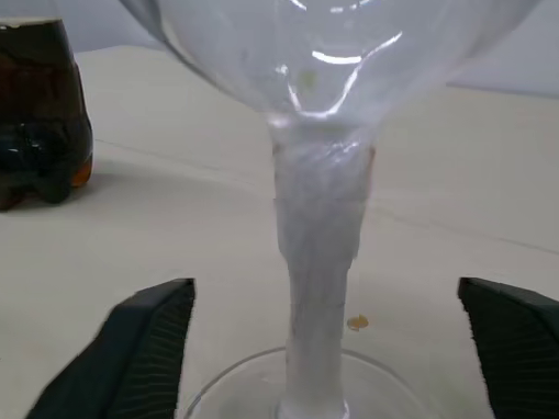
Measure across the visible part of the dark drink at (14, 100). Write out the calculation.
Physical size ~ 10.0 cm
Edge pixels: (14, 19), (14, 205)
Apparent size = 205 - 19 = 186 px
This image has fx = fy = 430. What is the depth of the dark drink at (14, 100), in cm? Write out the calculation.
Depth = focal length * physical size / apparent size = 430 * 10.0 / 186 = 23.1 cm
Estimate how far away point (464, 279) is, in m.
0.100
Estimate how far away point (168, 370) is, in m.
0.080
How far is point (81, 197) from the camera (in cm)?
26.7
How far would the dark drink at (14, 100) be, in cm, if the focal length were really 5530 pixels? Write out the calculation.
Depth = focal length * physical size / apparent size = 5530 * 10.0 / 186 = 297.3 cm
